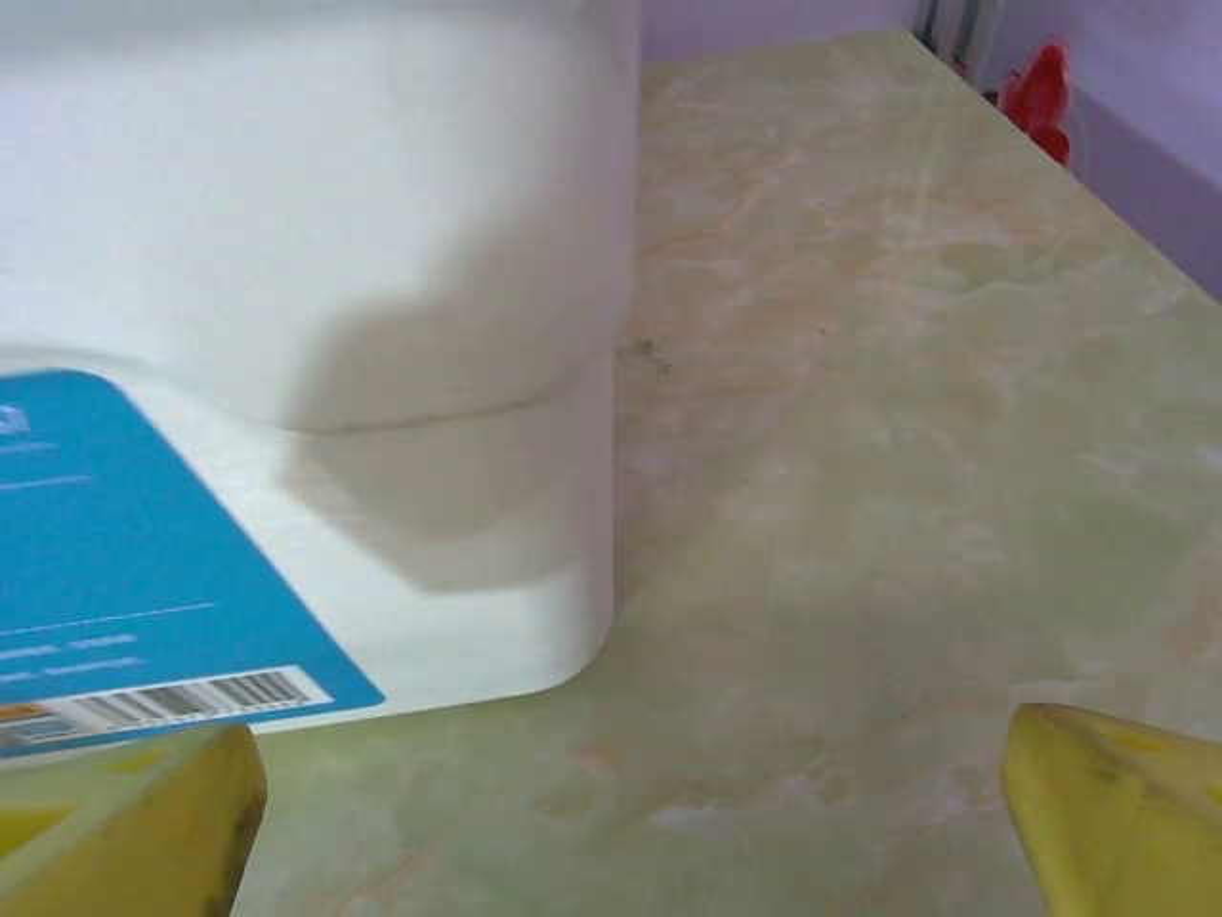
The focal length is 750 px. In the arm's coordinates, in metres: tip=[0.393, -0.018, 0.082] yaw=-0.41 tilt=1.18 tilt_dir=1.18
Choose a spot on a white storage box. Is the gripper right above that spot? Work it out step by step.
White storage box: pixel (306, 325)
Going straight down, the gripper lands at: (653, 889)
Gap right in the picture ≈ -0.027 m
Gap up in the picture ≈ 0.023 m
Picture right, in the arm's axes = (cos(yaw), sin(yaw)) = (cos(-0.41), sin(-0.41)) = (0.917, -0.399)
Picture up, in the arm's axes = (-sin(yaw), cos(yaw)) = (0.399, 0.917)
Move = gap right × picture right + gap up × picture up = -0.027 × (0.917, -0.399) + 0.023 × (0.399, 0.917) = (-0.016, 0.032) m
New position = tip + move = (0.393, -0.018) + (-0.016, 0.032) = (0.377, 0.014) m
Distance to move = √((-0.016)² + 0.032²) = 0.036 m
Lined up (within 0.02 m)? 0.036 ≥ 0.02, so no
